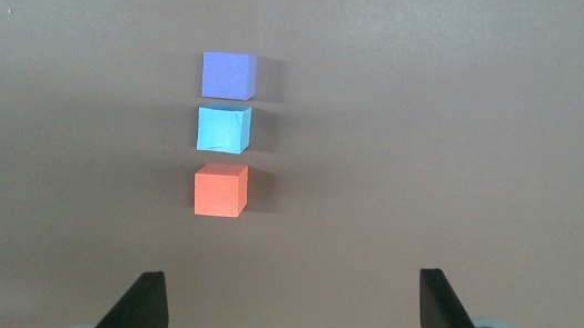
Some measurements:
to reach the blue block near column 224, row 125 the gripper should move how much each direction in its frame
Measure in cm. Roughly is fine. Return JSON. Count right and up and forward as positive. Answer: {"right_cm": -12, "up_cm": 1, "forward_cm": 42}
